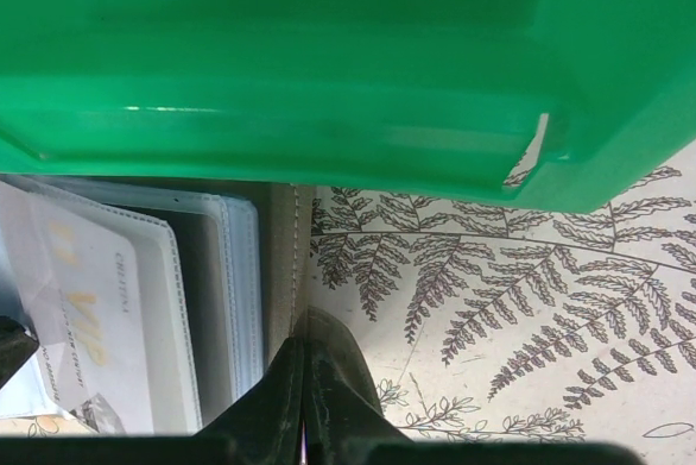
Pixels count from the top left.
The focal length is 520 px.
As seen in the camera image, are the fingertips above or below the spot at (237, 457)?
above
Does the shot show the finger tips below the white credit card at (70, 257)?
yes
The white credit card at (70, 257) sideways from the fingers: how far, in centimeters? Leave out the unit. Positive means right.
-6.4
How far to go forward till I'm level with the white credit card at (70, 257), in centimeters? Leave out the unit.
1.4
